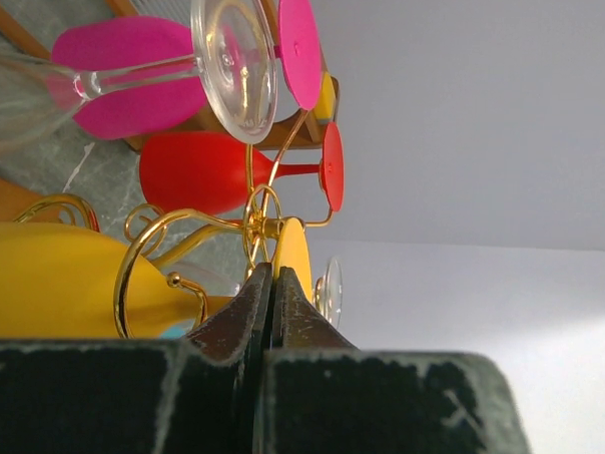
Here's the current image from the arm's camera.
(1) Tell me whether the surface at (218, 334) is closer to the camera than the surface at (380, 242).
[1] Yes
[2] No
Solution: [1] Yes
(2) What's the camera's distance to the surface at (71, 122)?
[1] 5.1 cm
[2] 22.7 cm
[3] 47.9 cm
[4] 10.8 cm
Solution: [3] 47.9 cm
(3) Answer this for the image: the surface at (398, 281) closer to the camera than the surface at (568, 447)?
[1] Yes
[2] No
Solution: [2] No
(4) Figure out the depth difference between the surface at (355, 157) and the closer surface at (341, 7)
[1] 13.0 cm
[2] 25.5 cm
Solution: [2] 25.5 cm
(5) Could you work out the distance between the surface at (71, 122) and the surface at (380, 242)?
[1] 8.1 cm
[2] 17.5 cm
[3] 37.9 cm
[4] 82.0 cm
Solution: [4] 82.0 cm
